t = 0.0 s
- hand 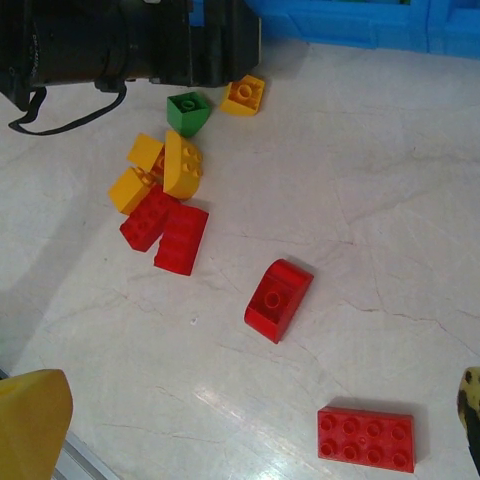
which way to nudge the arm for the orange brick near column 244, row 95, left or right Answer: Left.
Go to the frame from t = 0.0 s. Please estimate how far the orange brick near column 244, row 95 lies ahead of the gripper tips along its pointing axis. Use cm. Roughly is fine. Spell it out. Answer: Thirty-three centimetres.
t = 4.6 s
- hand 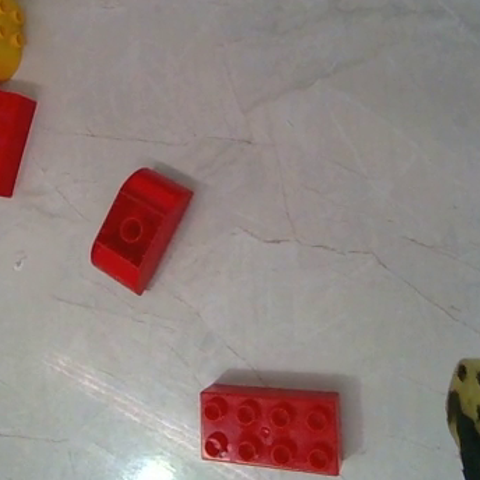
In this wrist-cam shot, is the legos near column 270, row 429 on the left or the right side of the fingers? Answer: Right.
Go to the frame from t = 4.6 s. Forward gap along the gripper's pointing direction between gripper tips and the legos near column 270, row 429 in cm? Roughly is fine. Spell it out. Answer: Eleven centimetres.
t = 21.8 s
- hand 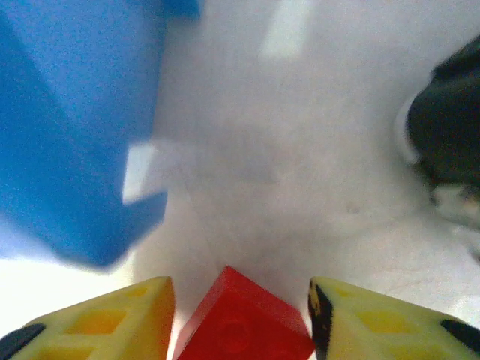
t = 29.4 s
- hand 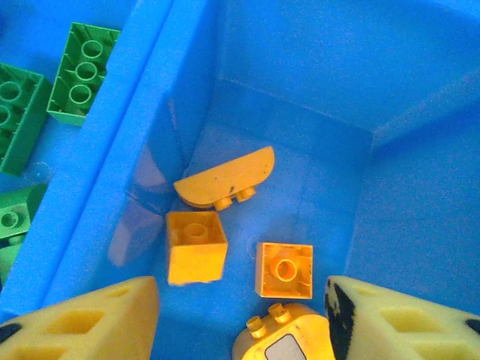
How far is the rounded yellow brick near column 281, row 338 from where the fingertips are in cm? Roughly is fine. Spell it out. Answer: Nine centimetres.
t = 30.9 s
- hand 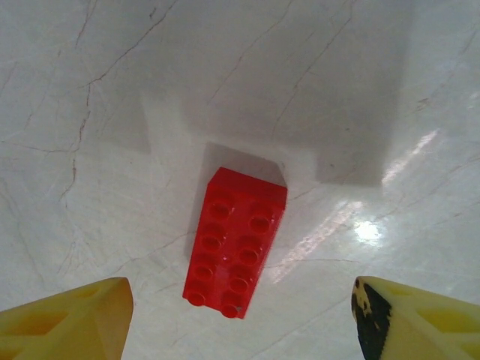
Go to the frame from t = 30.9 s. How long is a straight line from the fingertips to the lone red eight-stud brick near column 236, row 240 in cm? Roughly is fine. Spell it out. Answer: Three centimetres.
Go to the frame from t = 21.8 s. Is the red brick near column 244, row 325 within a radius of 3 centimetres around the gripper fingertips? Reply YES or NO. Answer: YES.
